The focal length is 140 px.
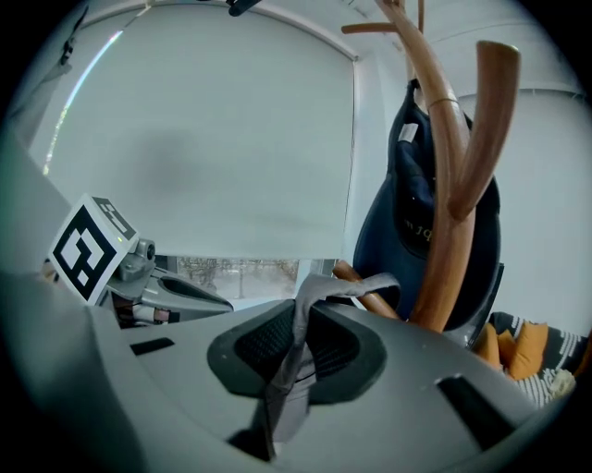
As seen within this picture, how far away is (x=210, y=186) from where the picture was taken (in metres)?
0.467

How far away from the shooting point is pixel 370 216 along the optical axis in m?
0.134

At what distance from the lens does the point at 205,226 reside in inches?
18.84

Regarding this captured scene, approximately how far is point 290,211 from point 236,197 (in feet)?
0.808

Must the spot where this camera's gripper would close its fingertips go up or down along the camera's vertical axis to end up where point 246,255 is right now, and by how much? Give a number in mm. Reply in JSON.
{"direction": "down", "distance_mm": 39}

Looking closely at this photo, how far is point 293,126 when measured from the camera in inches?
22.96

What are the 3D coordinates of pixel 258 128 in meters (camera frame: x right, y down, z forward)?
(-0.171, -0.457, 0.514)

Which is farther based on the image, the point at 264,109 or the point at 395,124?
the point at 264,109

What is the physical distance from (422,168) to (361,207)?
2.139 ft

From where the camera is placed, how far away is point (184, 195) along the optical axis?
0.427 m

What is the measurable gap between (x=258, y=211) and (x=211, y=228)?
0.201m

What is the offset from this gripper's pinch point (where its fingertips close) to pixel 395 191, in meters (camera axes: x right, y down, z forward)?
(0.121, -0.102, 0.034)

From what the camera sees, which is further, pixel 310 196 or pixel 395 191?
pixel 310 196

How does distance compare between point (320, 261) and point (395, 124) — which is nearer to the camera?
point (395, 124)

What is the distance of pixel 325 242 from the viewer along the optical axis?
755 mm

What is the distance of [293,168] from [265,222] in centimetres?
28.4

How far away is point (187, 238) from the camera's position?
0.450m

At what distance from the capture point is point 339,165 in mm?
741

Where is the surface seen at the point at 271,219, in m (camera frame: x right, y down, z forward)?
(-0.115, -0.062, 0.599)

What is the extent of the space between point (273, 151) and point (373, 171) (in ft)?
1.758

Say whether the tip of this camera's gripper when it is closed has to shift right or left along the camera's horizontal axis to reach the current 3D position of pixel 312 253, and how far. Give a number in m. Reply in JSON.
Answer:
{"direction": "right", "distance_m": 0.082}

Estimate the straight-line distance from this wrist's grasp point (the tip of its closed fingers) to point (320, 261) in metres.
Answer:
0.944

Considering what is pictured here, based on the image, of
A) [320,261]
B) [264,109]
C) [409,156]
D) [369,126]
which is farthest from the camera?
[320,261]

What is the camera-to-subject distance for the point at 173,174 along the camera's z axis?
0.395 meters

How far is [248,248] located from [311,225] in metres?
0.323

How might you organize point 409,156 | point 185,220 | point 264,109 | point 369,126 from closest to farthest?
point 409,156 → point 185,220 → point 264,109 → point 369,126

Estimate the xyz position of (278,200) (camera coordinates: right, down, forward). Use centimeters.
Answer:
(-8.4, -14.8, 60.4)
